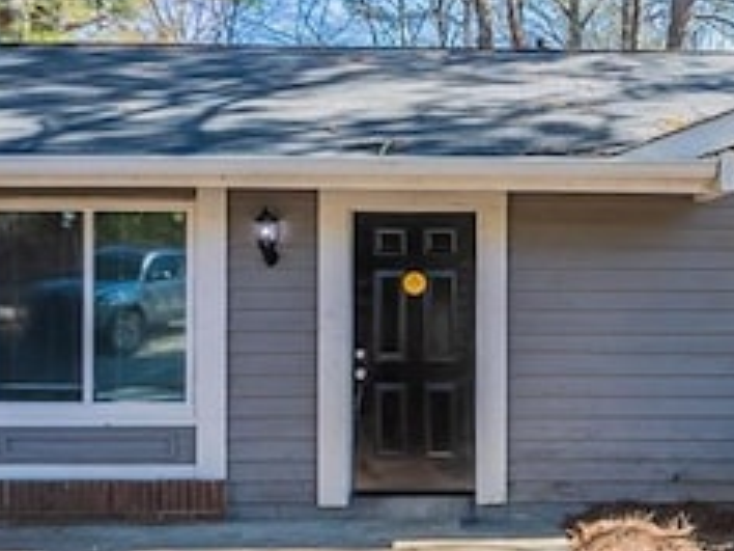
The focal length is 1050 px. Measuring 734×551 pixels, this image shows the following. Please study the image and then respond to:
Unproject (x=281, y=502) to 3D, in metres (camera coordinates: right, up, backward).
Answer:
(-0.52, -1.50, -7.10)

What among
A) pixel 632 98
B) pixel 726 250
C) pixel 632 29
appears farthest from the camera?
pixel 632 29

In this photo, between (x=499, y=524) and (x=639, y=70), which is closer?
(x=499, y=524)

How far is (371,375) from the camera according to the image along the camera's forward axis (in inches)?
281

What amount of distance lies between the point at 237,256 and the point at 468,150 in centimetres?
168

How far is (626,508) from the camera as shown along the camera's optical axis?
6.67 m

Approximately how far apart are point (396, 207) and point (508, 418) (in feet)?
5.23

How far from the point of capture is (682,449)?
6.69 metres

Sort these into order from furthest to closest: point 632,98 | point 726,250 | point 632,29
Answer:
1. point 632,29
2. point 632,98
3. point 726,250

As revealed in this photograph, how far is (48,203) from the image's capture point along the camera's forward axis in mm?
7323

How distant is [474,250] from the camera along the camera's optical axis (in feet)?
23.1

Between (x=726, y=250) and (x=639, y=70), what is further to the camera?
(x=639, y=70)

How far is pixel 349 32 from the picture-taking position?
21.0 meters

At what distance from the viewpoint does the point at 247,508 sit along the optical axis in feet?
23.4

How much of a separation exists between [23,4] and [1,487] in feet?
35.4

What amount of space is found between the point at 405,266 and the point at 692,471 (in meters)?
2.36

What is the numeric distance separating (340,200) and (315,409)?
4.53 feet

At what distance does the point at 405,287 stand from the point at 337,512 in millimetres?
1546

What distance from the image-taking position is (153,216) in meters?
7.26

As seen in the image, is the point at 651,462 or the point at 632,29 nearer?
the point at 651,462

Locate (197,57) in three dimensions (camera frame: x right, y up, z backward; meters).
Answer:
(-1.44, 1.94, -9.85)

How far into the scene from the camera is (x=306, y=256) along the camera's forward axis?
710cm

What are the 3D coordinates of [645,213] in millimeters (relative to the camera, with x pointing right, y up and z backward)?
(1851, 415, -6761)
